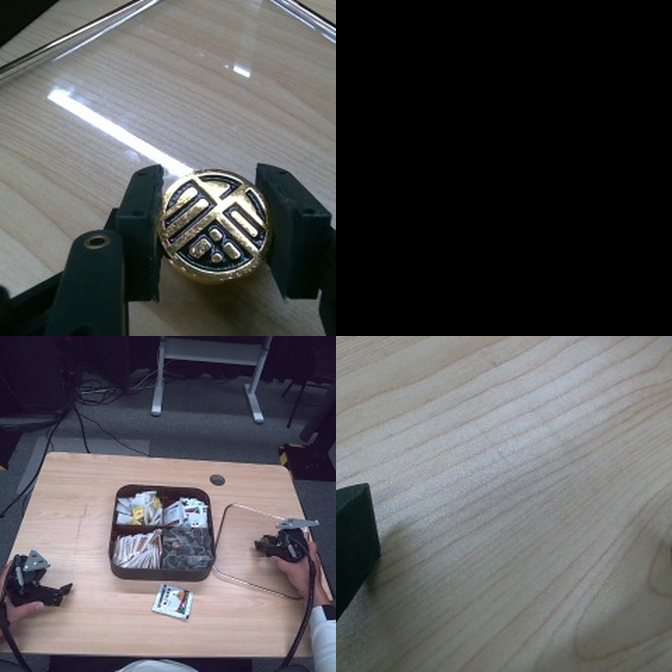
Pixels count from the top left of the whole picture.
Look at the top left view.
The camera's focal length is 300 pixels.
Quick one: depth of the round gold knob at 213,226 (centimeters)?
7.8
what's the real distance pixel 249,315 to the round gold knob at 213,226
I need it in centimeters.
4.3
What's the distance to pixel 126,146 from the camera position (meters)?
0.133
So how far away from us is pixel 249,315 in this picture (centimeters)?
9.9
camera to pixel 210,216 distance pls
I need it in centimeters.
7.9
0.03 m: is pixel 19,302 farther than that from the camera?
yep
